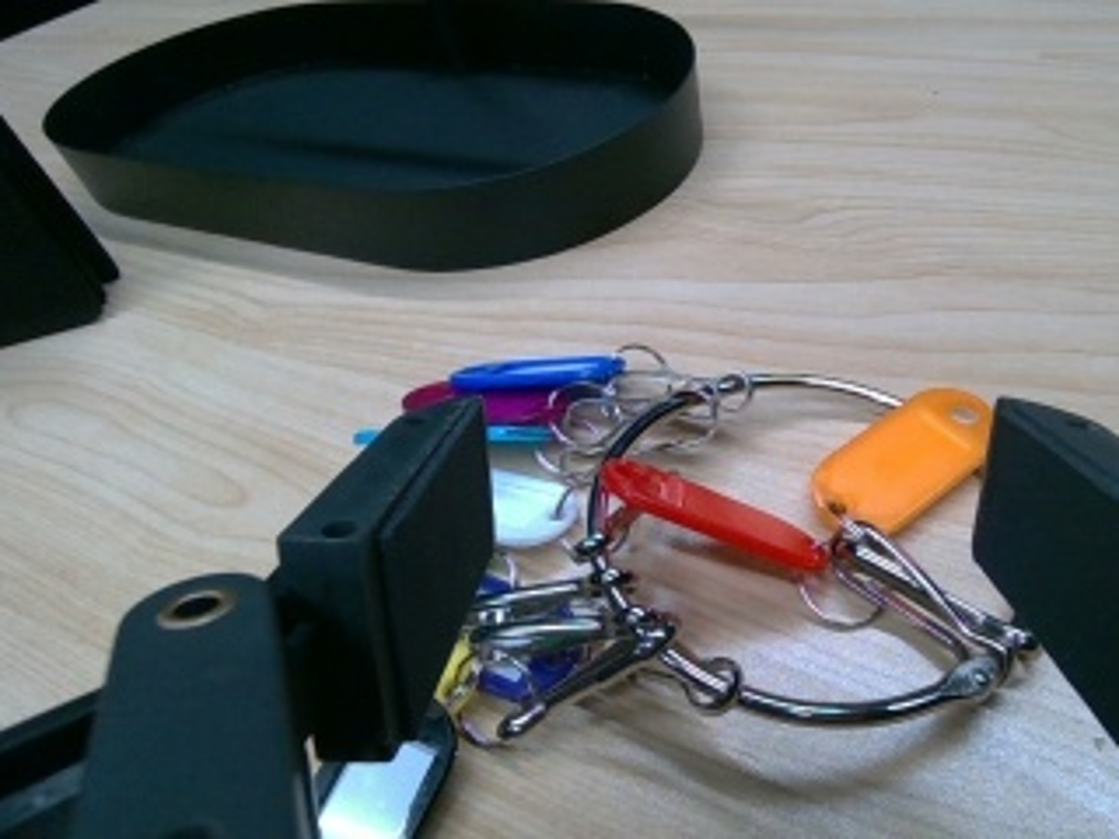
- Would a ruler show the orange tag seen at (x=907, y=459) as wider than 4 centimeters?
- no
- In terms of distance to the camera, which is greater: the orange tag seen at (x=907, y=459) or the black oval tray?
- the black oval tray
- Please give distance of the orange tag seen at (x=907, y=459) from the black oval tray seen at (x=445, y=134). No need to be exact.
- 25 centimeters
